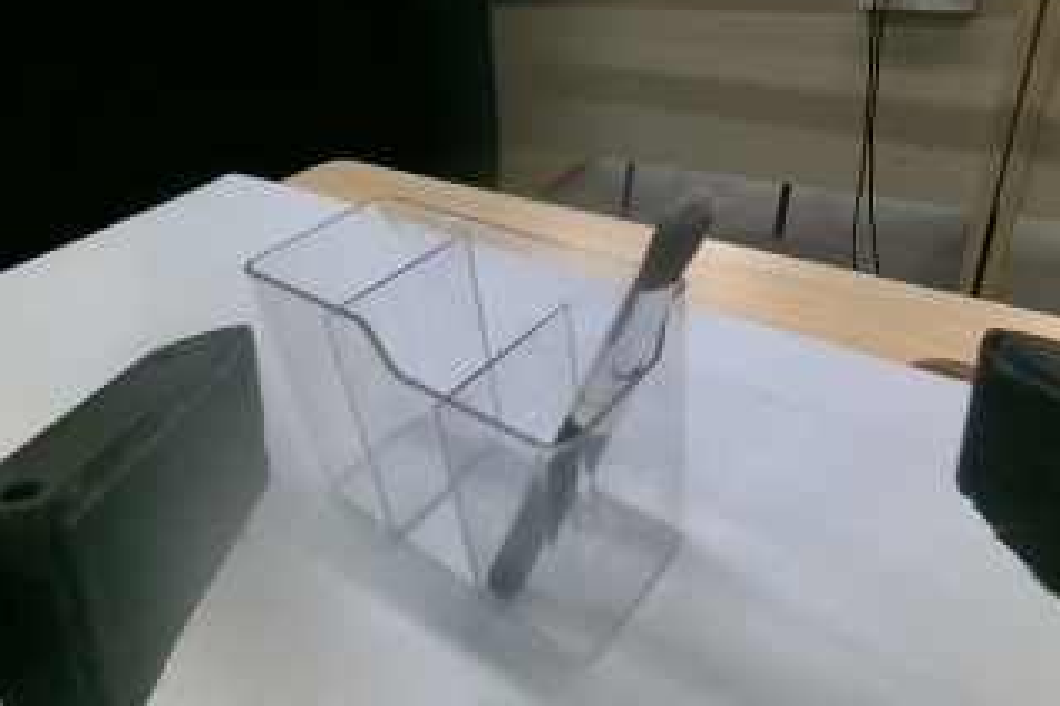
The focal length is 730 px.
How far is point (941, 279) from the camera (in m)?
1.50
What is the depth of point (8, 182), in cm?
103.3
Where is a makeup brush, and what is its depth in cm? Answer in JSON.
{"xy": [637, 329], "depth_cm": 18.0}
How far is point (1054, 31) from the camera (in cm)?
112.5
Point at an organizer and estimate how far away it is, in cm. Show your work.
Pixel: (439, 312)
Edge pixels: (291, 240), (681, 511)
Size in the image = √((681 - 291)² + (511 - 240)²) = 475 px
Actual size ≈ 15.4 cm
Distance from the camera = focal length × actual size / size in the image = 730 × 15.4 / 475 = 23.7 cm
